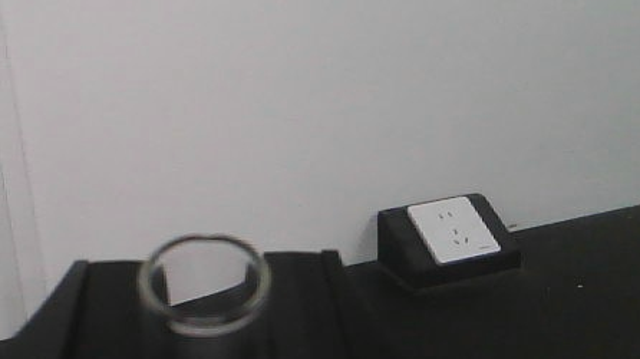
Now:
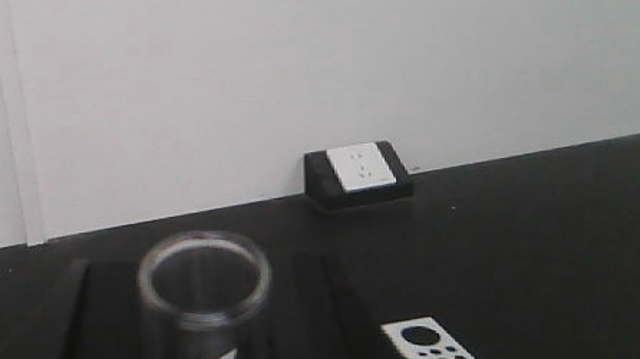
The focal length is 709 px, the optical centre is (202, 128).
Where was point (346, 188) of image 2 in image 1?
[438, 260]
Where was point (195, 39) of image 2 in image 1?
[247, 71]
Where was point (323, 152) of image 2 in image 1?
[403, 210]
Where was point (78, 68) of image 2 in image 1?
[98, 110]
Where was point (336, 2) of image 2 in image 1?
[423, 22]
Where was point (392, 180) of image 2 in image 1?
[495, 247]
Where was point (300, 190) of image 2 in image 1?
[373, 257]
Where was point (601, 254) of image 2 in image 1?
out of view
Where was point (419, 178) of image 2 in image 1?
[520, 240]
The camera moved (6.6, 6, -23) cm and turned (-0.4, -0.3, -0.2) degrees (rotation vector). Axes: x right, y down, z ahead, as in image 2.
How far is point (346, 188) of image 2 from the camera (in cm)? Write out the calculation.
Same point in image 1: (438, 260)
Lens distortion: small
Without the rotation = (438, 260) rotated by (0.4, 0.3, 0.2) degrees = (441, 256)
Disparity in x = 441 - 346 = 95 px
Pixels from centre = 441 - 202 = 239 px
Depth = (focal length · move right - pixels from centre · move ahead) / disparity = (709 · 6.6 - 239 · (-23)) / 95 = (4679.4 - (-5497)) / 95 = 10176.4 / 95 = 107.1 cm
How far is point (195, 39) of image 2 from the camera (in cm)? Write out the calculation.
Same point in image 1: (247, 71)
Lens distortion: small
Without the rotation = (247, 71) rotated by (0.4, 0.3, 0.2) degrees = (251, 66)
Disparity in x = 251 - 195 = 56 px
Pixels from centre = 251 - 202 = 49 px
Depth = (focal length · move right - pixels from centre · move ahead) / disparity = (709 · 6.6 - 49 · (-23)) / 56 = (4679.4 - (-1127)) / 56 = 5806.4 / 56 = 103.7 cm
